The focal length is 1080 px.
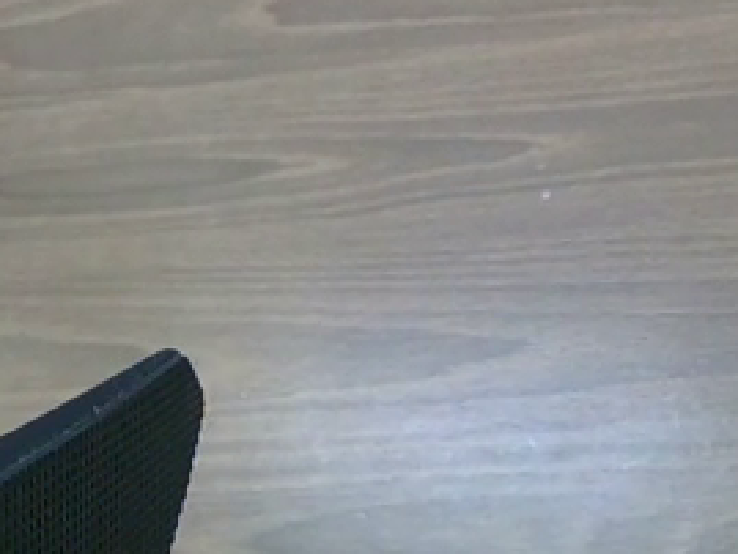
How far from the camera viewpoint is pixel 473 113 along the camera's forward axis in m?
0.400

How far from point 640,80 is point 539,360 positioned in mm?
105

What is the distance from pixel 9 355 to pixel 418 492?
0.202 metres

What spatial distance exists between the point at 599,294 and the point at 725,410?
0.190 feet

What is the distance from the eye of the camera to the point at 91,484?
12.2 centimetres

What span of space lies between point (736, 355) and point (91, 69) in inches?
12.41

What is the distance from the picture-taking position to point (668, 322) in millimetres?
345

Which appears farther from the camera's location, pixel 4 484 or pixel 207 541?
pixel 207 541

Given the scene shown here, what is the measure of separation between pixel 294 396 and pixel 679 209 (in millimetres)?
157

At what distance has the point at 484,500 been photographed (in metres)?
0.363

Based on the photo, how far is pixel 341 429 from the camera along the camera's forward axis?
39.5 cm

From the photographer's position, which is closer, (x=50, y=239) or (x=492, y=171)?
(x=492, y=171)

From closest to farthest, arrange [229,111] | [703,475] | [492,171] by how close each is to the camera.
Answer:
[703,475] → [492,171] → [229,111]

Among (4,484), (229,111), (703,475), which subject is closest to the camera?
(4,484)

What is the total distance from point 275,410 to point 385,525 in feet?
0.207

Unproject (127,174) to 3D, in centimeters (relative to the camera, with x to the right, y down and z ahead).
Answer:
(-10.0, -4.4, 47.5)

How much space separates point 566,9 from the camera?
0.391 m

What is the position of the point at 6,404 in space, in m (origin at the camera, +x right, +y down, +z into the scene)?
(-0.147, 0.052, 0.476)

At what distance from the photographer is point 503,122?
1.289 feet

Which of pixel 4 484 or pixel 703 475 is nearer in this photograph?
pixel 4 484

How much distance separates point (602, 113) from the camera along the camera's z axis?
14.72 inches

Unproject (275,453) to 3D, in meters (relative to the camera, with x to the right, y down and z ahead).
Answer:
(-0.032, 0.064, 0.407)

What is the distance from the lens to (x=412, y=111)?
0.413m
